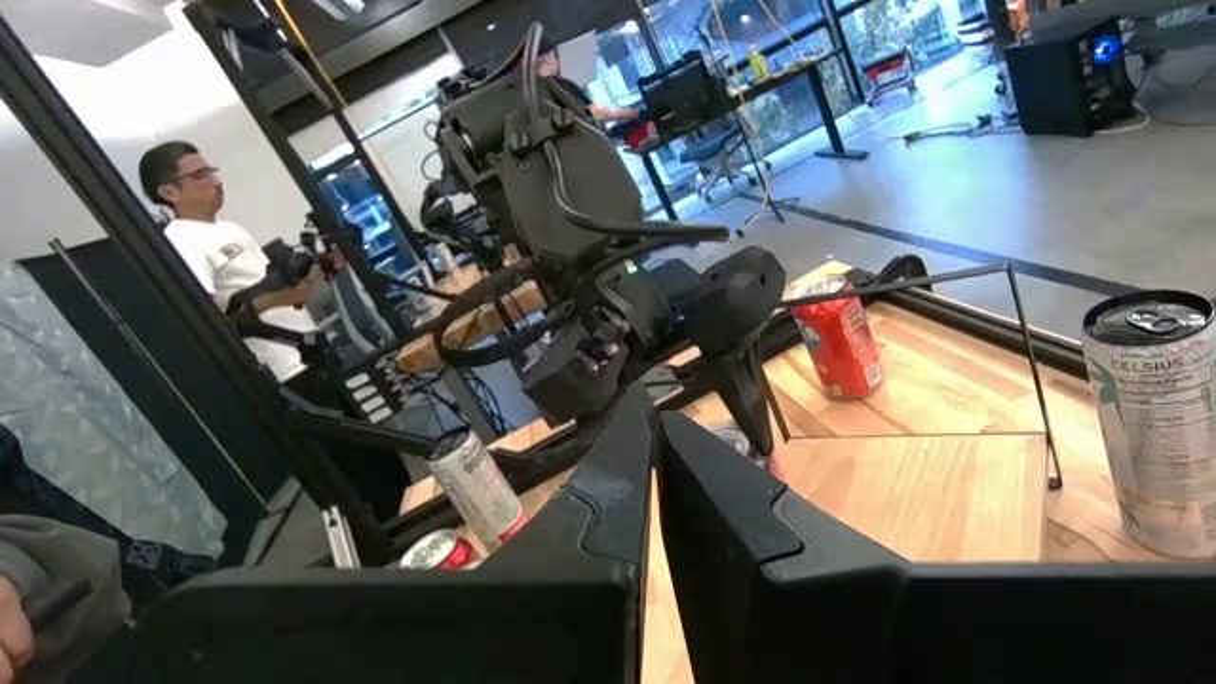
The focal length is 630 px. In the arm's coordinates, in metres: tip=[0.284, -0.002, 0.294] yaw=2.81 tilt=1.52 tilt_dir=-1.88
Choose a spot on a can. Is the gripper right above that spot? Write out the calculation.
Can: pixel (1150, 331)
Spot straight below the gripper: below the picture
Gap right in the picture ~ 0.212 m
Gap up in the picture ~ 0.187 m
Picture right, in the arm's axes = (cos(yaw), sin(yaw)) = (cos(2.81), sin(2.81)) = (-0.946, 0.326)
Picture up, in the arm's axes = (-sin(yaw), cos(yaw)) = (-0.326, -0.946)
Move = gap right * picture right + gap up * picture up = 0.212 * (-0.946, 0.326) + 0.187 * (-0.326, -0.946) = (-0.262, -0.108) m
New position = tip + move = (0.284, -0.002) + (-0.262, -0.108) = (0.022, -0.110) m
Length of the move = sqrt((-0.262)**2 + (-0.108)**2) = 0.283 m
Lined up (within 0.02 m)? 0.283 >= 0.02, so no
